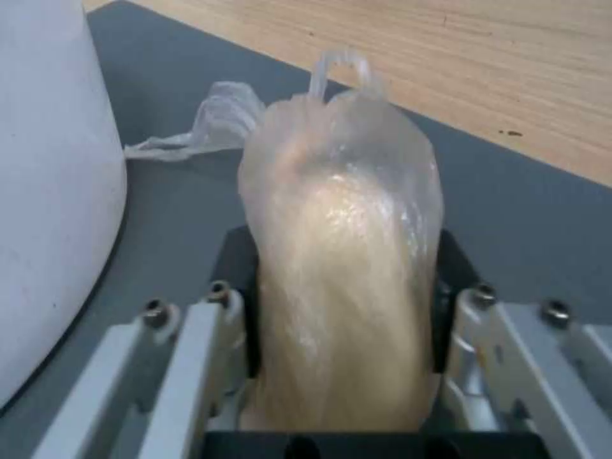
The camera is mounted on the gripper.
depth from camera for pixel 605,248
(A) 12.6 centimeters
(B) 25.0 centimeters
(C) 17.7 centimeters
Answer:
(A)
Is pixel 605,292 at a shallower depth than pixel 571,37?
(A) No
(B) Yes
Answer:
(B)
Tell which is farther away: pixel 611,247 or pixel 590,50.
(A) pixel 611,247
(B) pixel 590,50
Answer:
(B)
What depth would a depth sensor at the camera report for pixel 594,65?
(A) 19.5 centimeters
(B) 9.0 centimeters
(C) 13.2 centimeters
Answer:
(A)
camera to pixel 589,30 distance pls
(A) 21.8 centimeters
(B) 72.1 centimeters
(C) 39.6 centimeters
Answer:
(A)
How far off is pixel 611,247 from pixel 605,248 (cm)?
Answer:
0.2 centimeters
Not the pixel distance, the real one: how far is pixel 605,292 from pixel 571,37?
(A) 11.5 centimeters
(B) 7.7 centimeters
(C) 17.1 centimeters
(D) 5.2 centimeters
Answer:
(C)
